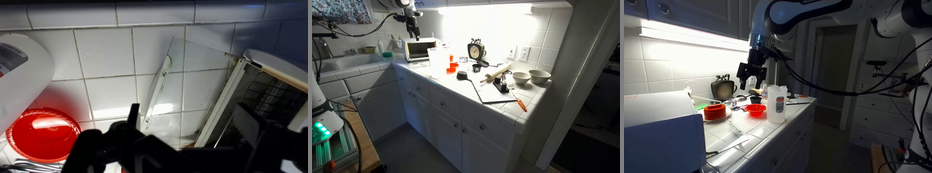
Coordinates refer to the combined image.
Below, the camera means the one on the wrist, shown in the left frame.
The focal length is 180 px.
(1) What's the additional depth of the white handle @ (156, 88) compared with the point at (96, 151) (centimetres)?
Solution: 32.8
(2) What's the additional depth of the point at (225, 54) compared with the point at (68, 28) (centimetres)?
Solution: 7.0
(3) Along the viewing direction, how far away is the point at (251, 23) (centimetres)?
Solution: 39.1
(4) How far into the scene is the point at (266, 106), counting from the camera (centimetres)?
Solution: 43.5
